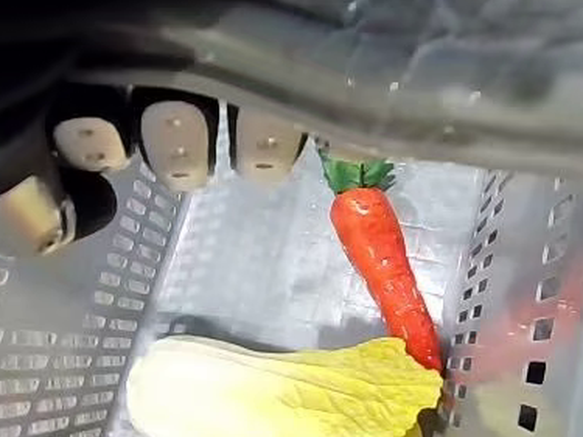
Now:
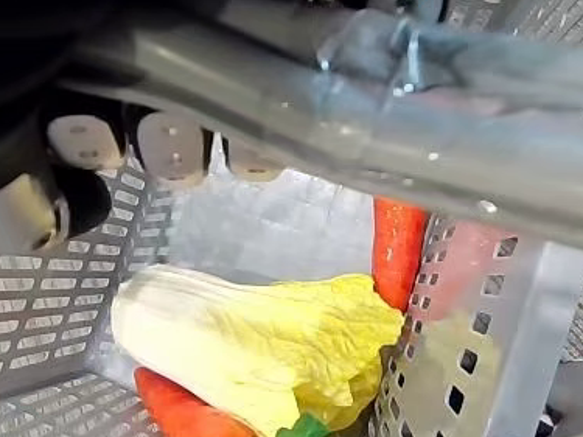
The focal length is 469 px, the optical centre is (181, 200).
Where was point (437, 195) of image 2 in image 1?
on the gripper
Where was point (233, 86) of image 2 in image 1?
moved
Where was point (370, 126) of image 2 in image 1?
moved
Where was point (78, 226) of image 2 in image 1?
on the gripper
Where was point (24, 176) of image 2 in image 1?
on the gripper
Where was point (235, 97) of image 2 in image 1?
moved
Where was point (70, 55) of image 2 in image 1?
on the gripper
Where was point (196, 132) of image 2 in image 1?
on the gripper
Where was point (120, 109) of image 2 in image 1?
on the gripper
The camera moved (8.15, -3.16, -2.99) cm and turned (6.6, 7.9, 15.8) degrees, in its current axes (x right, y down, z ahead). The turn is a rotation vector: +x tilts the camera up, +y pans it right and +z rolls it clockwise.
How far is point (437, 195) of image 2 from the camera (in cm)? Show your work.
Match in image 1: it moves with the camera, so can't triangulate
Estimated depth: about 6.5 cm
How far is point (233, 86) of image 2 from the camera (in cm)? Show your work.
Match in image 1: it moved, so can't triangulate
Estimated depth: about 6.8 cm
